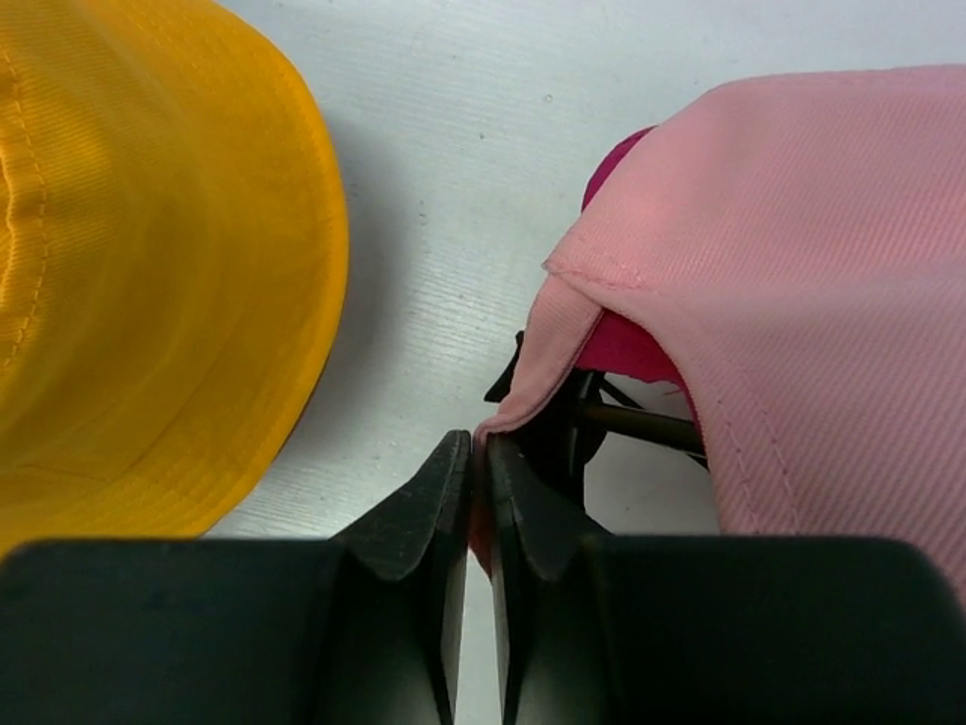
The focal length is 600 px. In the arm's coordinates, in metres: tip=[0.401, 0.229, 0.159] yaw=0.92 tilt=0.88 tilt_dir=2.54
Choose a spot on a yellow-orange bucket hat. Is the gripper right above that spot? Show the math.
Yellow-orange bucket hat: pixel (175, 234)
Where the gripper would land: (468, 435)
Offset right in the image ~ -0.070 m
Offset up in the image ~ 0.049 m
Image right, in the arm's axes = (cos(yaw), sin(yaw)) = (cos(0.92), sin(0.92)) = (0.606, 0.796)
Image up, in the arm's axes = (-sin(yaw), cos(yaw)) = (-0.796, 0.606)
Move = offset right * image right + offset up * image up = -0.070 * (0.606, 0.796) + 0.049 * (-0.796, 0.606) = (-0.081, -0.026) m
Target = tip + move = (0.401, 0.229) + (-0.081, -0.026) = (0.320, 0.203) m
Length of the move = sqrt((-0.081)**2 + (-0.026)**2) = 0.085 m
Lined up (within 0.02 m)? 0.085 >= 0.02, so no
